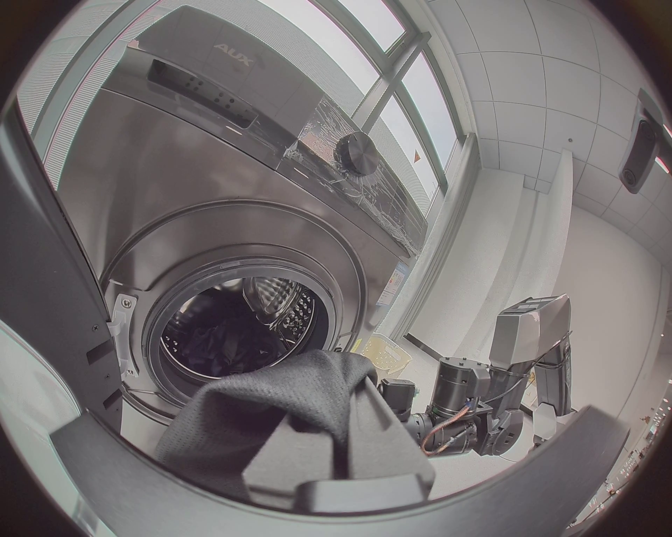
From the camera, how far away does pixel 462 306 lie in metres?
2.044

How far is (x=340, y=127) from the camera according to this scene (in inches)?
7.49

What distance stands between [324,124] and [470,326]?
2.653 meters

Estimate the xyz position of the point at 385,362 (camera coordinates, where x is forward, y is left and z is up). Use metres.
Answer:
(0.955, -0.285, -0.544)

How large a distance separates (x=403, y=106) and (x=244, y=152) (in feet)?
5.275

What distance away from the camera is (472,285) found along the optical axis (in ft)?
6.619

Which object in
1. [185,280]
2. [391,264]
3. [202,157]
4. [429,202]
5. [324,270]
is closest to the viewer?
[202,157]

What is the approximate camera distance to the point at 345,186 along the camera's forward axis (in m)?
0.225

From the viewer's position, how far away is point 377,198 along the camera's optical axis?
267 mm

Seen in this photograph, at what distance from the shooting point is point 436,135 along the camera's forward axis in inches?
58.47

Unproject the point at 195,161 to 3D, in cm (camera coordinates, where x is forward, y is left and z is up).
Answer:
(12.4, 12.7, 9.7)

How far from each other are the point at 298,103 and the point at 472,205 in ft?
9.428

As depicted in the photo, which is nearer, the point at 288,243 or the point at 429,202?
the point at 288,243

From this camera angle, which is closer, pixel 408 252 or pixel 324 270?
pixel 324 270

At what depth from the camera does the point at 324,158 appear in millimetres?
189

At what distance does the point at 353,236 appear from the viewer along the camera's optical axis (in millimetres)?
276

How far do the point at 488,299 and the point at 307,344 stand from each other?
99.08 inches

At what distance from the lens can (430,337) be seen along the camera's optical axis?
7.176 feet

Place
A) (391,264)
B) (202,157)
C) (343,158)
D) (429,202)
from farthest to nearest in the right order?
(429,202) > (391,264) > (343,158) > (202,157)

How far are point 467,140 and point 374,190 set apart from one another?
261.1cm

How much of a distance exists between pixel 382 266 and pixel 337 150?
231 millimetres

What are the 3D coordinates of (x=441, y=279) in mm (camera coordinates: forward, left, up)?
(2258, -1435, -155)

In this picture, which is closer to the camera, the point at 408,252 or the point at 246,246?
the point at 246,246
